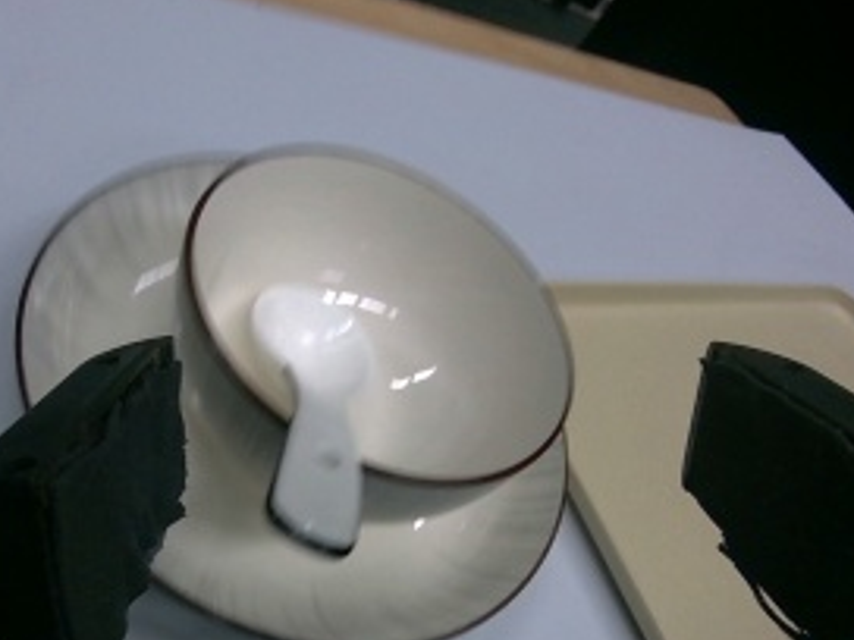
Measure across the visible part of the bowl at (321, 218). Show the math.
Actual size ≈ 11.3 cm
Edges: (196, 207), (564, 417)
Apparent size = √((564 − 196)² + (417 − 207)²) = 424 px
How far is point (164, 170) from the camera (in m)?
0.233
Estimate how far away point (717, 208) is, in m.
0.525
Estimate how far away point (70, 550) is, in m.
0.067
